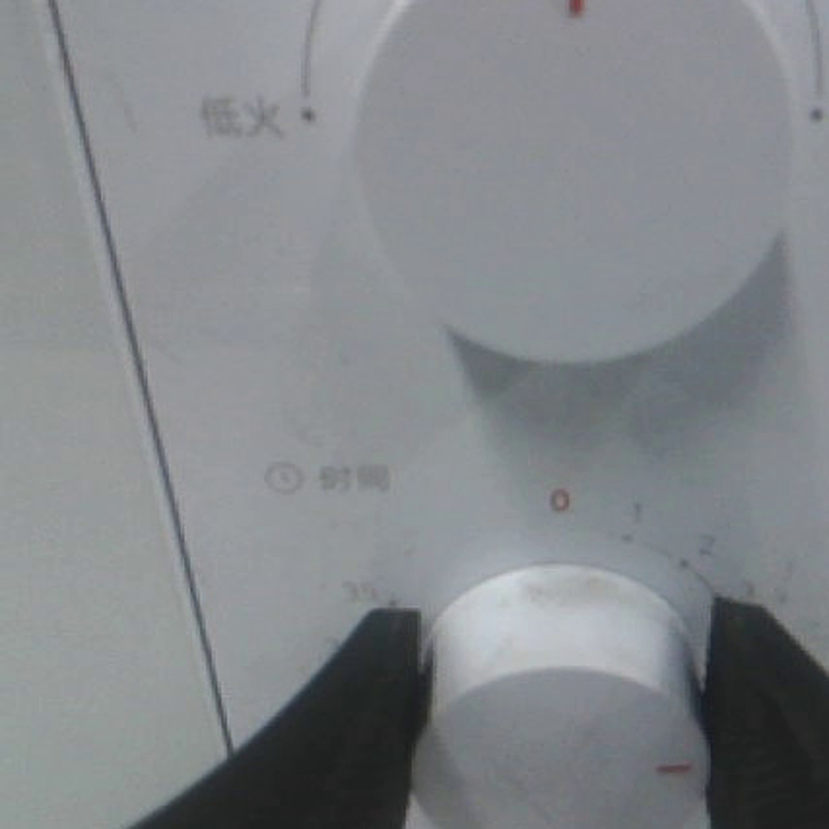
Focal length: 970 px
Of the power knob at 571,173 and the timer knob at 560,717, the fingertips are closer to the timer knob.
